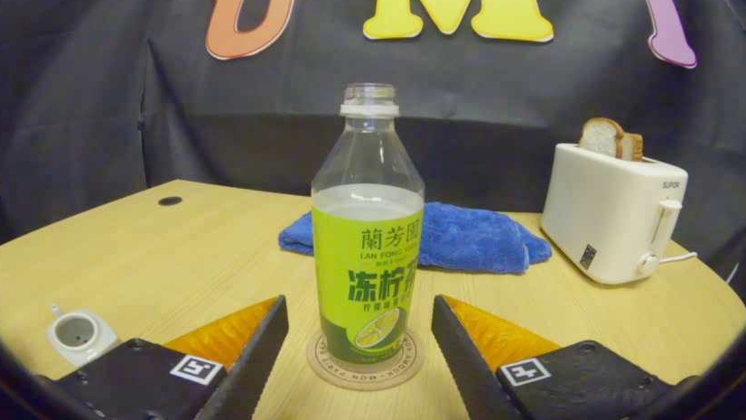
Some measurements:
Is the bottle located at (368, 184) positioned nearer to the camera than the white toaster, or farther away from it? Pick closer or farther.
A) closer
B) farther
A
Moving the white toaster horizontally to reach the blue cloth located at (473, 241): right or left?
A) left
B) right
A
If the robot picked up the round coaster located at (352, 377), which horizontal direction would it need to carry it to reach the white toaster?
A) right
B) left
A
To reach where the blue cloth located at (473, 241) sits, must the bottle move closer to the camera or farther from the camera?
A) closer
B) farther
B
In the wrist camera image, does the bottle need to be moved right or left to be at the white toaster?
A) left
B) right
B
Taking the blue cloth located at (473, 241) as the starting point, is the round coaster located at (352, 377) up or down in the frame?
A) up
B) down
B
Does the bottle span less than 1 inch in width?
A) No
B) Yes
A
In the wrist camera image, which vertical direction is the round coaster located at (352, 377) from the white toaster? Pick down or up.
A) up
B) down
B
